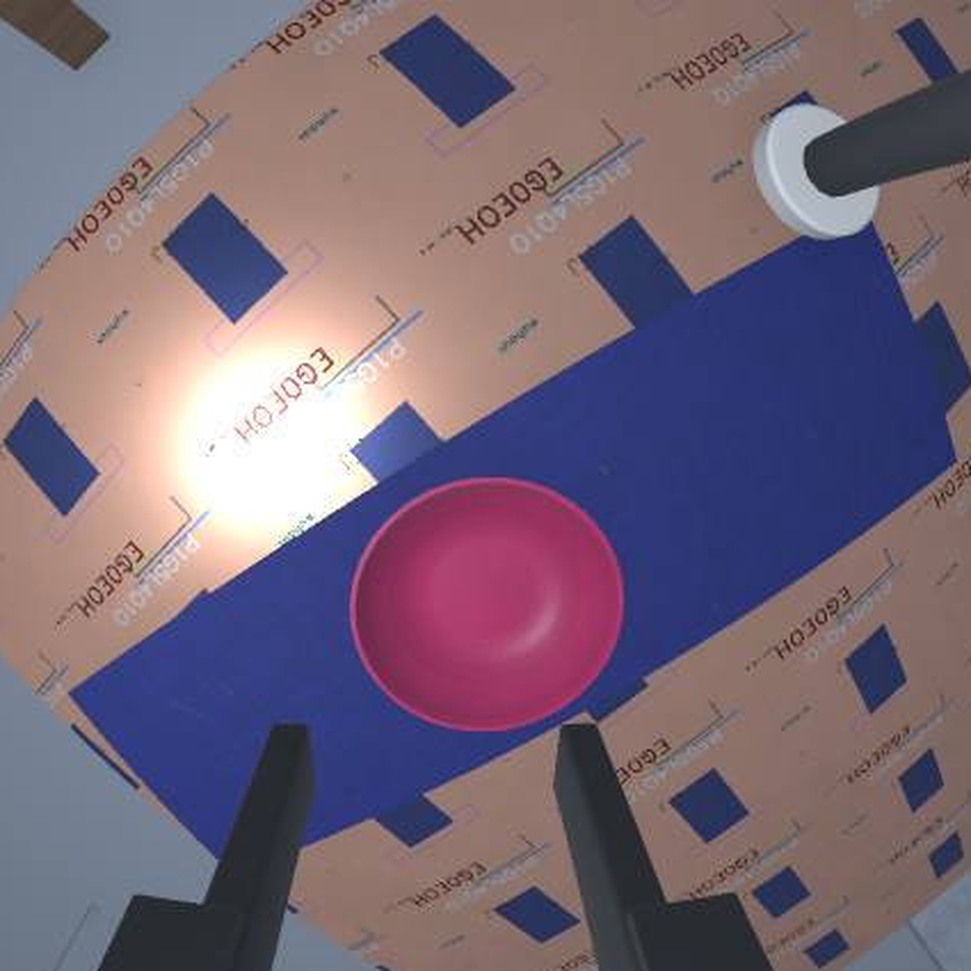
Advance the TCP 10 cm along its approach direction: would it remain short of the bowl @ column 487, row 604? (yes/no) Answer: yes
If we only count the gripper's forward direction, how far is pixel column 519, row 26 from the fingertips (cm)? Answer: 23
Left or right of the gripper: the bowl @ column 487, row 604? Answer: right
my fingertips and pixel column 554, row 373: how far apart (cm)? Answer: 26
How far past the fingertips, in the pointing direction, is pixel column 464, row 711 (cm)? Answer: 20
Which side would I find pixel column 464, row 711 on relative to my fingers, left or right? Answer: right
